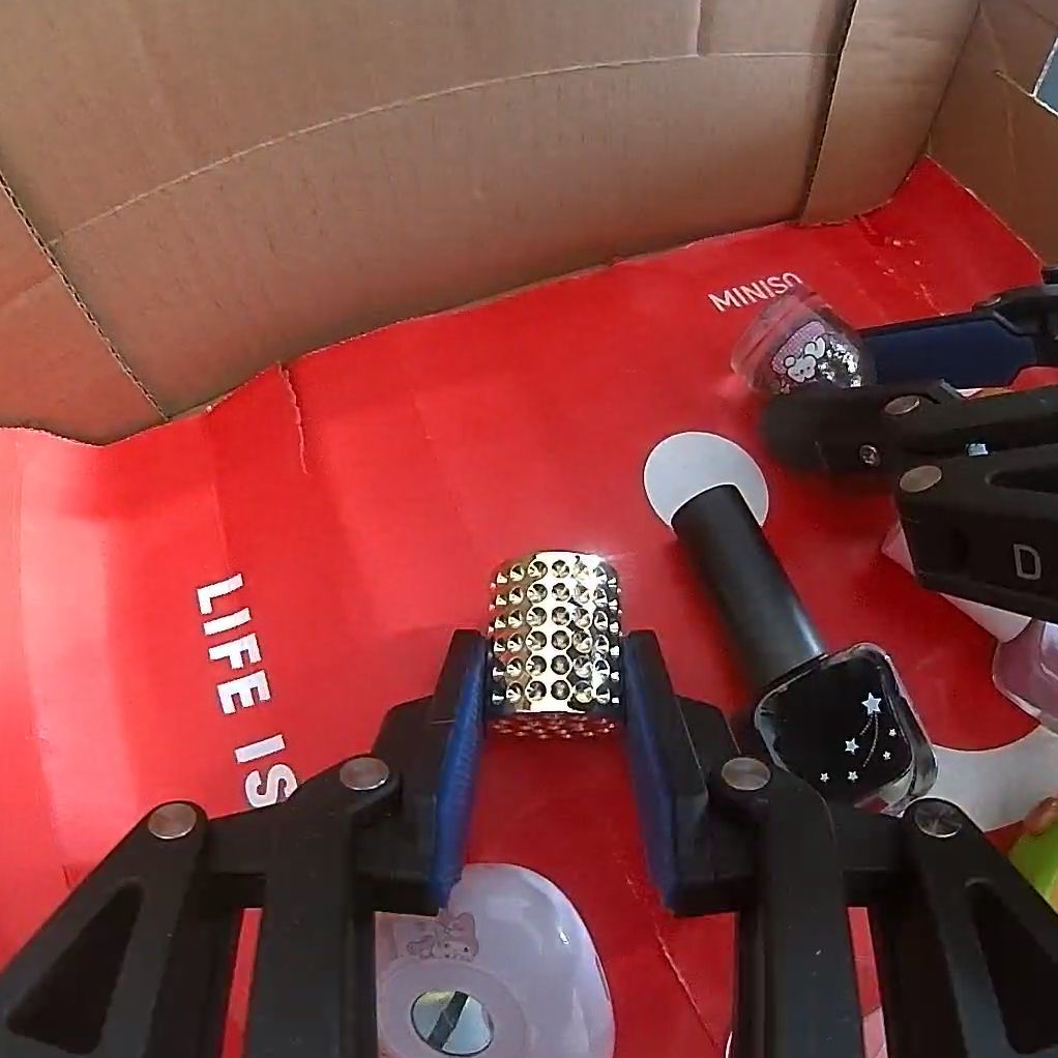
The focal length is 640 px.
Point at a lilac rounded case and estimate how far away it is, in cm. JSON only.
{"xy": [493, 987], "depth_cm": 7.6}
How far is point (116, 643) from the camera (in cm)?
12.4
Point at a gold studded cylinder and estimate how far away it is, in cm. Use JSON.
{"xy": [555, 625], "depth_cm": 11.1}
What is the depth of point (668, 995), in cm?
9.3
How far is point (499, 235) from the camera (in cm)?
16.1
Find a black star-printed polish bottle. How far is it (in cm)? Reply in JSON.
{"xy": [849, 740], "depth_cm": 10.0}
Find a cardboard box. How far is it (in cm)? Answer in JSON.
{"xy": [401, 171], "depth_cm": 13.2}
